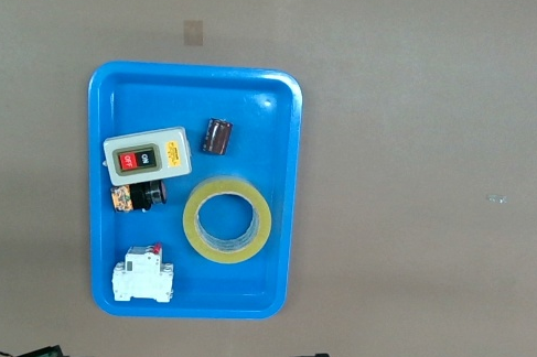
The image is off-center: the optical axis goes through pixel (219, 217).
Q1. pos of the tape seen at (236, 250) relative to cam, x right, y up, z forward, in metres
A1. 0.022, -0.043, 0.554

